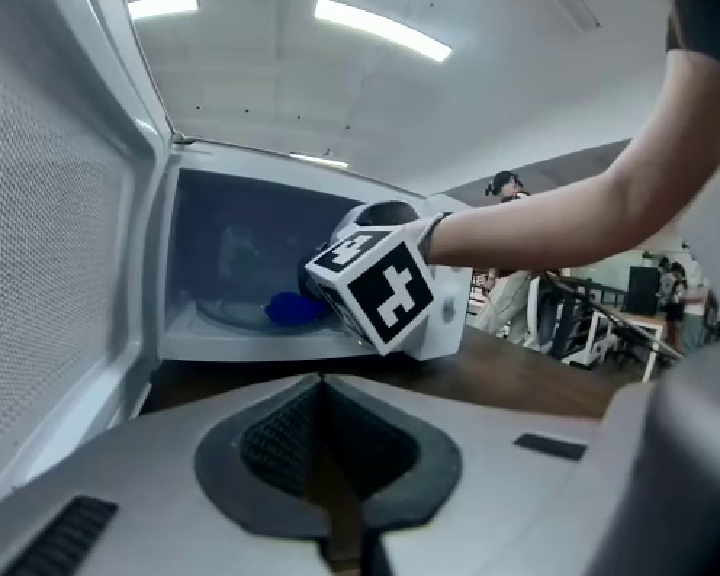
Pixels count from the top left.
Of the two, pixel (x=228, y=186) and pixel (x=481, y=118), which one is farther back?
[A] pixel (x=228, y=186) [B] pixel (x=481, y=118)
[B] pixel (x=481, y=118)
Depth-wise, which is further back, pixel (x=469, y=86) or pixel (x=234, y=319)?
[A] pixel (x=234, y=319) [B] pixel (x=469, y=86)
[B] pixel (x=469, y=86)
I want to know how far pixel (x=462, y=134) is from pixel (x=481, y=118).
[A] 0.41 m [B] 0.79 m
[A] 0.41 m
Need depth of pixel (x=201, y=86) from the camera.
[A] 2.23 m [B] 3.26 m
[A] 2.23 m
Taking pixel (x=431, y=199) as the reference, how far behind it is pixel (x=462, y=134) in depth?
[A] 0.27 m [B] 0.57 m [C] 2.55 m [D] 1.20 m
[C] 2.55 m
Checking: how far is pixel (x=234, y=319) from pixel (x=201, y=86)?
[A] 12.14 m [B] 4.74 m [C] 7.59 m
[B] 4.74 m
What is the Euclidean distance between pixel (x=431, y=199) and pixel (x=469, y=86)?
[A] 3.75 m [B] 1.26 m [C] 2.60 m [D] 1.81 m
[A] 3.75 m
